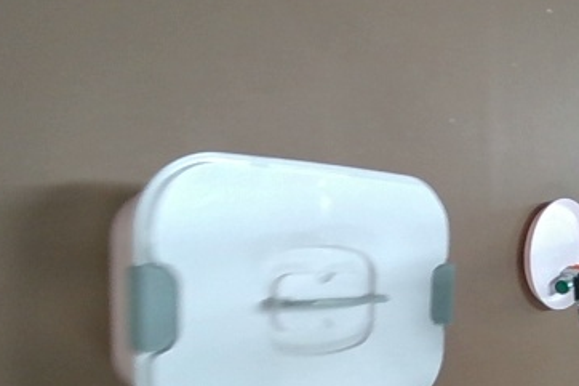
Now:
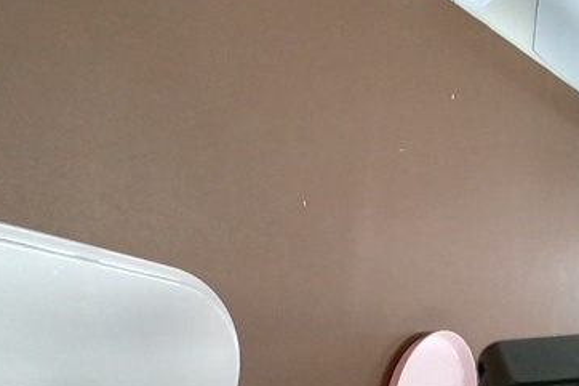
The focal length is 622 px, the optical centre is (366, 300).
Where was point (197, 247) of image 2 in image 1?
[391, 163]
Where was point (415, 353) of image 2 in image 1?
[542, 217]
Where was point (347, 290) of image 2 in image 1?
[488, 178]
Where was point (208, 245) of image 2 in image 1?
[397, 161]
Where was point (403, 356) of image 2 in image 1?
[534, 219]
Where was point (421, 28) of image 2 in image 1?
out of view
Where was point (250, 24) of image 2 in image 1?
[401, 1]
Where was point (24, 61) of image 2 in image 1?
[287, 67]
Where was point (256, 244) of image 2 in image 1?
[425, 155]
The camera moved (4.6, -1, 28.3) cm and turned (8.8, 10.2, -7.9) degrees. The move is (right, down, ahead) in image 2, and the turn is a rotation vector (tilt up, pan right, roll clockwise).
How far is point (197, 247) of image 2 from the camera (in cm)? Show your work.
Same point in image 1: (391, 163)
Lens distortion: small
Without the rotation = (391, 163) rotated by (-8.8, -10.2, 7.9) degrees = (292, 257)
Disparity in x = 292 - 197 = 95 px
Pixels from centre = 292 - 366 = -74 px
Depth = (focal length * move right - pixels from centre * move ahead) / disparity = (622 * 4.6 - (-74) * 28.3) / 95 = (2861.2 - (-2094.2)) / 95 = 4955.4 / 95 = 52.2 cm
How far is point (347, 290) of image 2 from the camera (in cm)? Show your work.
Same point in image 1: (488, 178)
Lens distortion: small
Without the rotation = (488, 178) rotated by (-8.8, -10.2, 7.9) degrees = (383, 286)
Disparity in x = 383 - 347 = 36 px
Pixels from centre = 383 - 366 = 17 px
Depth = (focal length * move right - pixels from centre * move ahead) / disparity = (622 * 4.6 - 17 * 28.3) / 36 = (2861.2 - 481.1) / 36 = 2380.1 / 36 = 66.1 cm
